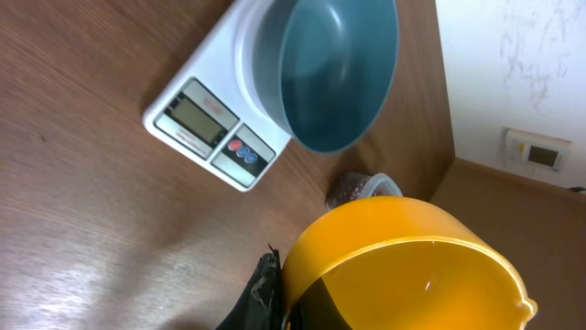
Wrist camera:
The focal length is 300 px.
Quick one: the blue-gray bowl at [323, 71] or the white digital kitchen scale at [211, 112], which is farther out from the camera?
the blue-gray bowl
